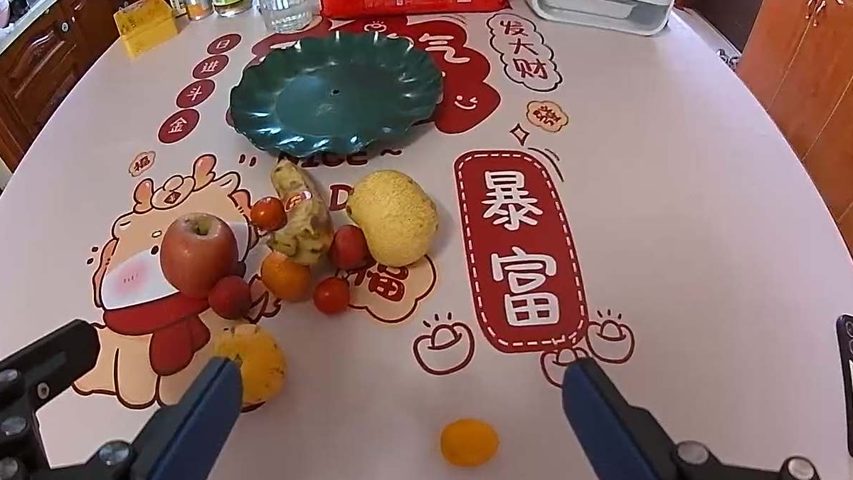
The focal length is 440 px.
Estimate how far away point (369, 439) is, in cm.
27.1
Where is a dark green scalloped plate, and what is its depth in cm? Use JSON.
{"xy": [335, 97], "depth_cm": 47.0}
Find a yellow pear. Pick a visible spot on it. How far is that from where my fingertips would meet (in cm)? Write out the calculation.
Where the fingertips would meet: pixel (405, 360), depth ≈ 12.9 cm
Yellow pear: pixel (395, 217), depth ≈ 30.4 cm
Forward = object depth − fingertip depth = 30.4 − 12.9 = 17.5 cm
Right of the fingertips ≈ -0.5 cm
Down from the fingertips ≈ -5.2 cm
Straight-line distance = √(forward² + right² + down²) = √(17.5² + (-0.5)² + (-5.2)²) = 18.3 cm
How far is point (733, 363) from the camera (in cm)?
28.3
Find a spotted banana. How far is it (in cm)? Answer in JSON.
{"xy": [299, 218], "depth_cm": 30.8}
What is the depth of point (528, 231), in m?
0.367
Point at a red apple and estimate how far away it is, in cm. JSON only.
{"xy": [200, 253], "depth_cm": 30.2}
